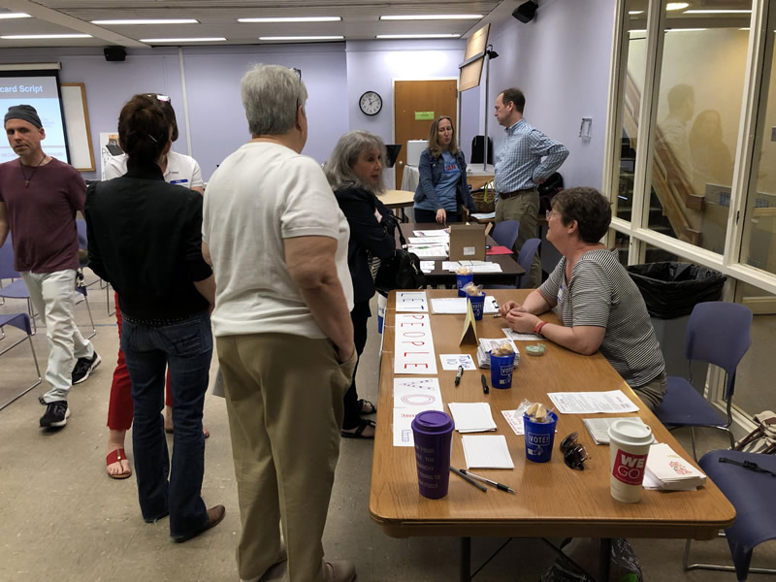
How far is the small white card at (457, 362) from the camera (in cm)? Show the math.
Opposite edges: (440, 362), (474, 362)
True size ≈ 11.5 cm
Size in the image = 474 − 440 = 34 px
Focal length ≈ 580 px
Distance = focal length × true size ÷ size in the image = 580 × 11.5 ÷ 34 = 196.2 cm
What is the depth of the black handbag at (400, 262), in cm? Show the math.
Opposite edges: (398, 227), (398, 289)
True size ≈ 30.0 cm
Size in the image = 289 − 227 = 62 px
Distance = focal length × true size ÷ size in the image = 580 × 30.0 ÷ 62 = 280.6 cm
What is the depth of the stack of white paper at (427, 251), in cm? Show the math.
Opposite edges: (409, 250), (447, 251)
True size ≈ 24.1 cm
Size in the image = √((447 − 409)² + (251 − 250)²) = 38 px
Distance = focal length × true size ÷ size in the image = 580 × 24.1 ÷ 38 = 367.8 cm
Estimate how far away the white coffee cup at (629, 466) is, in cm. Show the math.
Opposite edges: (631, 419), (631, 503)
True size ≈ 17.5 cm
Size in the image = 503 − 419 = 84 px
Distance = focal length × true size ÷ size in the image = 580 × 17.5 ÷ 84 = 120.8 cm
